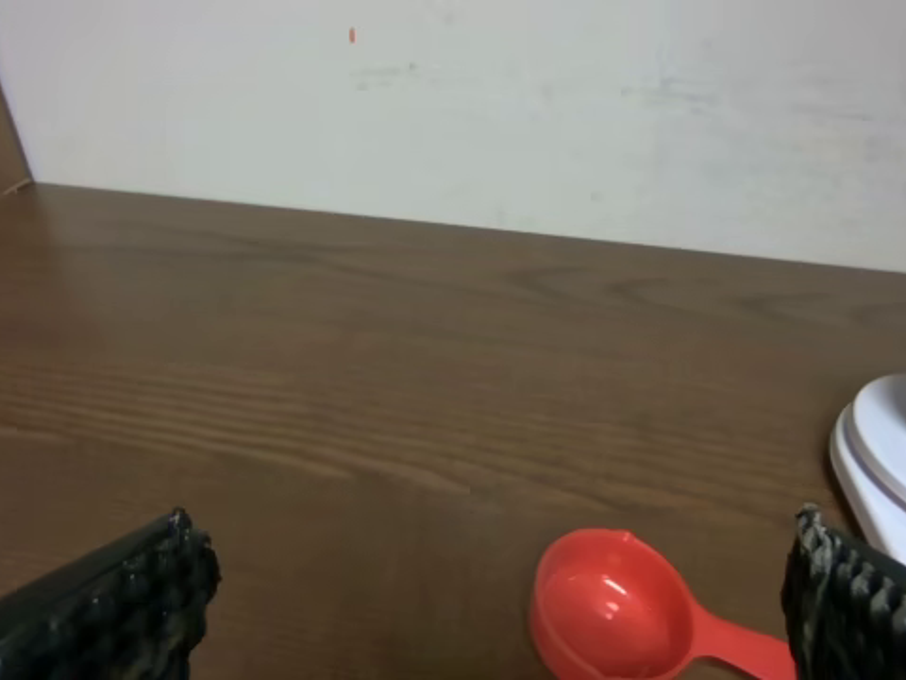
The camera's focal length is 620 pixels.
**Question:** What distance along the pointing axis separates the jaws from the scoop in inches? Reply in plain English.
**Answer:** Projected onto the approach axis, the distance from the fingertips to the scoop comes to 4.1 inches.

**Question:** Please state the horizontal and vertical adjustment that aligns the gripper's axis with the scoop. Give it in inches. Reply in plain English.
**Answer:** In the plane at right angles to the fingers, the tool must move to align with the scoop by 1.9 inches to the right and 5.6 inches down.

